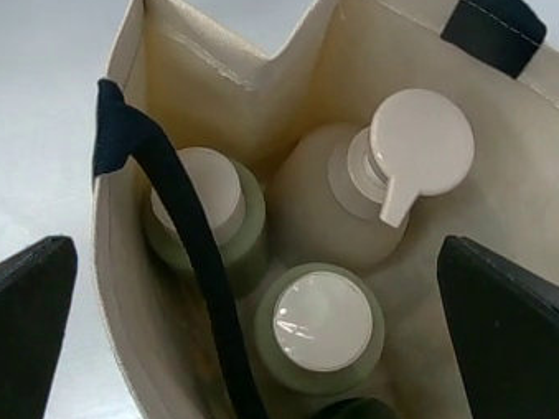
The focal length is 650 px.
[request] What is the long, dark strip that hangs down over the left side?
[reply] It looks like a carrying strap or handle.
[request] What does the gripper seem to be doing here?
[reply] It seems to be packing bottles into a bag or taking them out.
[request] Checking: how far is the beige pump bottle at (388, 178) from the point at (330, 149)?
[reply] 2.0 inches
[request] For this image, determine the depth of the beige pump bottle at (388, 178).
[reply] 11.2 inches
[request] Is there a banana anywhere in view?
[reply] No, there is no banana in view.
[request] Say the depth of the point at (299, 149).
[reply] 13.7 inches
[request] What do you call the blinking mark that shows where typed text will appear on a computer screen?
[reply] The cursor
